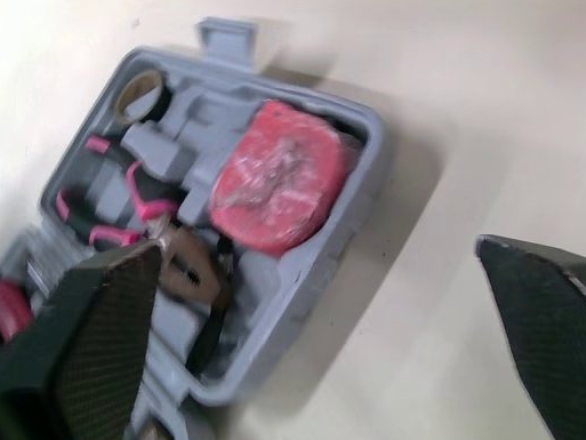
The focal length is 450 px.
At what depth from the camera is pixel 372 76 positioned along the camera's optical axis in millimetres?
180

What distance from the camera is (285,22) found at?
0.223m

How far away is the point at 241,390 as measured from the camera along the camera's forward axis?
0.152 metres

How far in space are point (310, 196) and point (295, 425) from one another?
0.079m

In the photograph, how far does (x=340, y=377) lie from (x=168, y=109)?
17.6 cm

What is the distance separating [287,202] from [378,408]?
0.244ft

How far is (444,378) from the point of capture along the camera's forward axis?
13.0cm

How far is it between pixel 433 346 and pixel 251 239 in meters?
0.073

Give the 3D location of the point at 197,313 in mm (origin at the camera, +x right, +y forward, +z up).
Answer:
(-39, 178, -38)

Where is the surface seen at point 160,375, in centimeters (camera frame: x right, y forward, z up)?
(-5.2, 17.4, -6.1)

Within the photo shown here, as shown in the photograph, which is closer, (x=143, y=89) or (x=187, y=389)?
(x=187, y=389)

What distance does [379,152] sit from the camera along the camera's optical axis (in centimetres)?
15.2

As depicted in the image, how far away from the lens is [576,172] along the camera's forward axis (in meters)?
0.130

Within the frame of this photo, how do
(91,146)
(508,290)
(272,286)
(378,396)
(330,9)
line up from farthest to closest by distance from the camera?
1. (91,146)
2. (330,9)
3. (272,286)
4. (378,396)
5. (508,290)

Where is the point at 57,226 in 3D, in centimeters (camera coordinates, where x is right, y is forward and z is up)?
(-14.0, 26.1, -0.4)

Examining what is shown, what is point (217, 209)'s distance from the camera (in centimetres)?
18.5

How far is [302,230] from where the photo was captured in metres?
0.155

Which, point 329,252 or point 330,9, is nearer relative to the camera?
point 329,252

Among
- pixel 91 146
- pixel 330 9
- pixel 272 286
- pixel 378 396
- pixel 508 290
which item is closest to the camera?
pixel 508 290

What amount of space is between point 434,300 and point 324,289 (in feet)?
0.126

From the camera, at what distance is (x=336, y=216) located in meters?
0.152

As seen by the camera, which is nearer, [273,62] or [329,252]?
[329,252]

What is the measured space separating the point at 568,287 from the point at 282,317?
97mm
